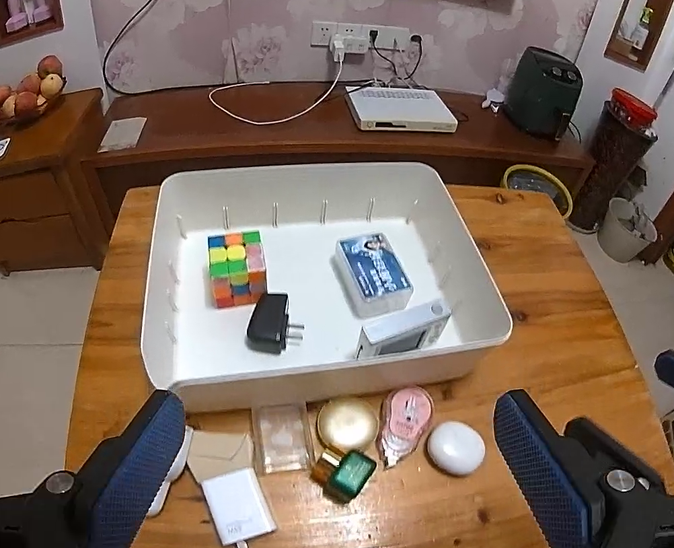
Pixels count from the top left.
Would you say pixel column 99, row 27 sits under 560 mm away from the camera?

nope

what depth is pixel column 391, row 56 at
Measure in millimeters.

I'd say 1295 mm.

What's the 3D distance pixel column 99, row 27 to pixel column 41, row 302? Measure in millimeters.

Best guess: 918 mm.

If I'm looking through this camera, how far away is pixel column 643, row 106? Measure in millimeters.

Depth: 1132 mm.

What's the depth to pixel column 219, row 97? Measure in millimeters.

About 1228 mm from the camera.

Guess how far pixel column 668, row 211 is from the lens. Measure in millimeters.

The depth is 1320 mm.

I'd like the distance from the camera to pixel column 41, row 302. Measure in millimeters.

I'd estimate 1083 mm.

